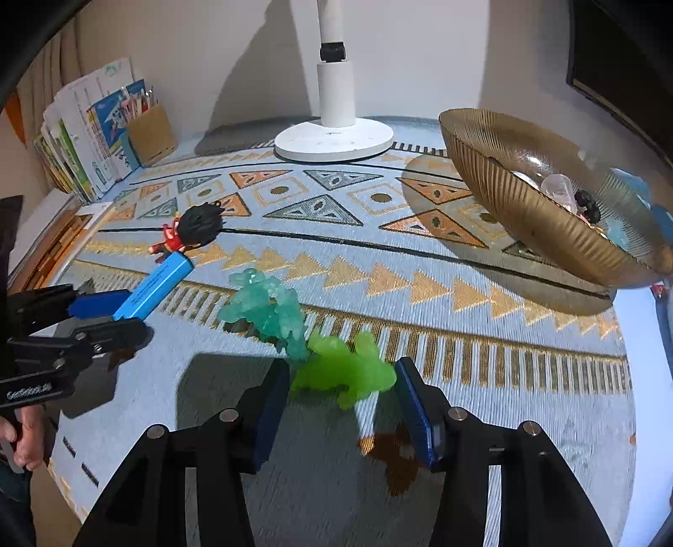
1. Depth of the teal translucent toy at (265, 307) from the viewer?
Maybe 12.1 centimetres.
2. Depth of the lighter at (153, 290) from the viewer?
Maybe 15.4 centimetres.
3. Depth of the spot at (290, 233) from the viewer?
Maybe 19.3 centimetres.
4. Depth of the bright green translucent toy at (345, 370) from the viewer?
Maybe 11.5 centimetres.
